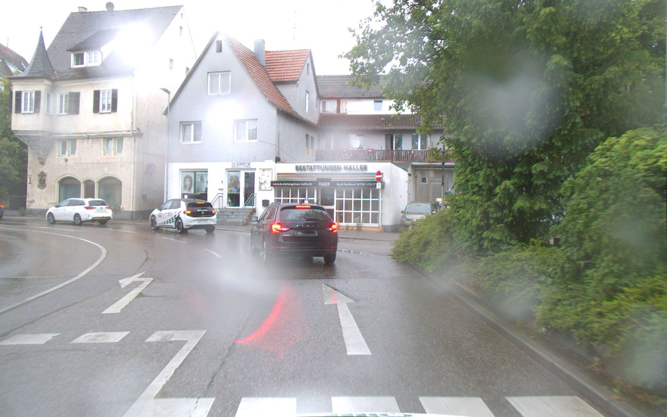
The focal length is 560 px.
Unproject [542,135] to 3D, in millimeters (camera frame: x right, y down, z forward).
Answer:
(2912, -950, 8009)

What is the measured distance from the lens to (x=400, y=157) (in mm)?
41237

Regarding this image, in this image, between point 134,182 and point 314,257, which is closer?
point 314,257

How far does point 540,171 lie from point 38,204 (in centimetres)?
4087

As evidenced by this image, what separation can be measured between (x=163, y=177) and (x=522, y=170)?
35740 millimetres

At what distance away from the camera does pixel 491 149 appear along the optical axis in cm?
868

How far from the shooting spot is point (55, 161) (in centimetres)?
3983

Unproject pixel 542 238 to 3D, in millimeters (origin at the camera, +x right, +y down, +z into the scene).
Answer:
(2739, 429, 7543)

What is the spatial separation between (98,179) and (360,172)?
61.4ft

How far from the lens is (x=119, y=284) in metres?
10.8

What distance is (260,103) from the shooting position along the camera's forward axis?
3436 cm

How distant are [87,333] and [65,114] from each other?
3715 cm

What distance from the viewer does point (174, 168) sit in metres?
36.2

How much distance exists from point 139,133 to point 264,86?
9.07 meters

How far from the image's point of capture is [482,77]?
9.23m

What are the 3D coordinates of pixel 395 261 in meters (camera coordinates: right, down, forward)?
(1.47, 1.38, 14.44)

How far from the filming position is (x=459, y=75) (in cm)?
938

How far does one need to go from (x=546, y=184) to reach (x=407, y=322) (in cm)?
315

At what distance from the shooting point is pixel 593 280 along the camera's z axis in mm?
5557

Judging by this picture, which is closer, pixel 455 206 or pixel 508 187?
pixel 508 187

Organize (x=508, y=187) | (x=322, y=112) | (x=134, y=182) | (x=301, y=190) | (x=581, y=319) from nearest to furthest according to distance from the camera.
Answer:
(x=581, y=319) → (x=508, y=187) → (x=301, y=190) → (x=134, y=182) → (x=322, y=112)

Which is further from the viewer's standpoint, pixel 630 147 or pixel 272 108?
pixel 272 108

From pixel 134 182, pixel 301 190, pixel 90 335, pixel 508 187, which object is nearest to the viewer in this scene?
pixel 90 335
